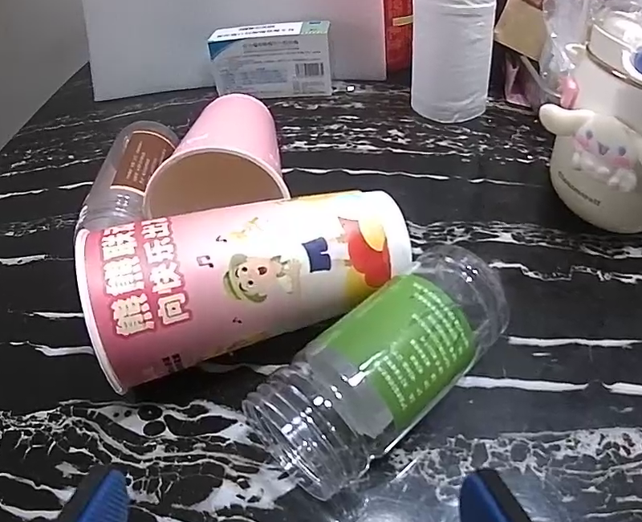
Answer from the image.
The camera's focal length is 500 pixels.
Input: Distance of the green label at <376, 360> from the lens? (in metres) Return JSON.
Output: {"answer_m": 0.194}
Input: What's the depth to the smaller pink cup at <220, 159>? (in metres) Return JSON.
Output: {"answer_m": 0.275}
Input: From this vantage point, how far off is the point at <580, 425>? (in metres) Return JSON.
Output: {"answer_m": 0.225}
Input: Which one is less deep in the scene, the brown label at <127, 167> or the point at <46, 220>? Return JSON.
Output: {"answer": "brown label at <127, 167>"}
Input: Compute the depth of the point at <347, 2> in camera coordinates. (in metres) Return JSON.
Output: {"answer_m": 0.457}
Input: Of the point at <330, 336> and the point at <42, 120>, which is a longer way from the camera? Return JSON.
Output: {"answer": "point at <42, 120>"}
